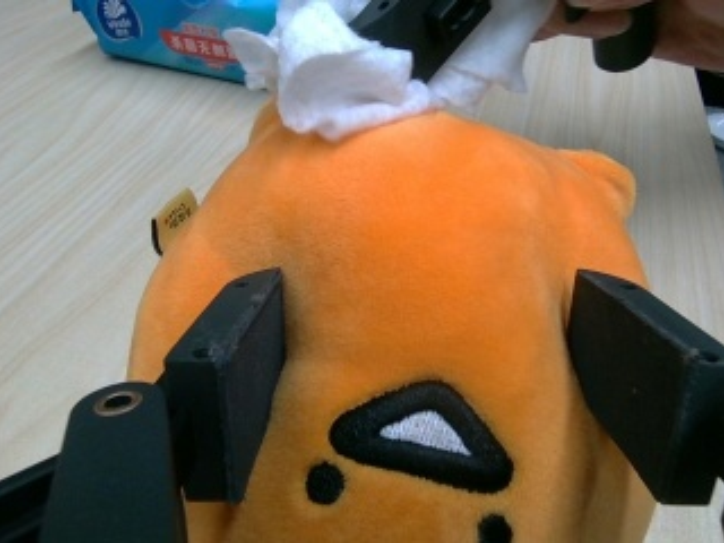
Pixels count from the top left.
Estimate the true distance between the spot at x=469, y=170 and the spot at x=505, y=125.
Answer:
0.21m
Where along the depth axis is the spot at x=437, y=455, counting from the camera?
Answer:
0.08m
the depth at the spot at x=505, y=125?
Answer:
0.28m
